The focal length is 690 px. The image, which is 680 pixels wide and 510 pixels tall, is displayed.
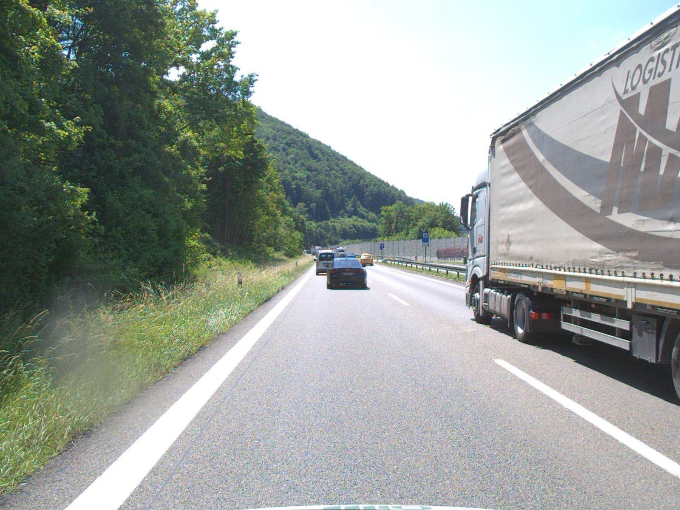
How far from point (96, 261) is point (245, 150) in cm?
5677

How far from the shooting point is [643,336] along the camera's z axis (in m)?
8.14

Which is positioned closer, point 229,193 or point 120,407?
point 120,407

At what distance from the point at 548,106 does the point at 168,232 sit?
633 inches

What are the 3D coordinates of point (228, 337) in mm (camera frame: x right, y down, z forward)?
(-2127, 1493, 13063)

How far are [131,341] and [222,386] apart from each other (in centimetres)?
150

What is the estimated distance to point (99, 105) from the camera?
2413 centimetres

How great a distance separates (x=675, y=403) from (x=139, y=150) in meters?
19.0

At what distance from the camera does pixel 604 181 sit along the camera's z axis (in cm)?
895

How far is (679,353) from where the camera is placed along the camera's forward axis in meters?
7.15

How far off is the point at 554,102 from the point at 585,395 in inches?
198

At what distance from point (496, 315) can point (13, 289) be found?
31.5 feet

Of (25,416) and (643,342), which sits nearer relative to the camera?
(25,416)

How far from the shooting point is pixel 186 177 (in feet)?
92.6

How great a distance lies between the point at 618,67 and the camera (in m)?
8.50

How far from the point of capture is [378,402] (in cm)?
731

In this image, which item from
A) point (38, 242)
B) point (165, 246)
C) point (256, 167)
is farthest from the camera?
point (256, 167)

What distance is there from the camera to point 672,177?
7194 millimetres

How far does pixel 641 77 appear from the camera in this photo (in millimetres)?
7783

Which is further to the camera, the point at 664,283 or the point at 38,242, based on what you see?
the point at 38,242

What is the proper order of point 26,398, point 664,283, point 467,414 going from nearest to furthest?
point 26,398 < point 467,414 < point 664,283

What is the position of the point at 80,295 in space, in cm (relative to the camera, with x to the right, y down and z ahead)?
(-605, 90, 1603)

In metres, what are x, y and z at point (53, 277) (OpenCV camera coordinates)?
(-6.34, 0.47, 15.20)
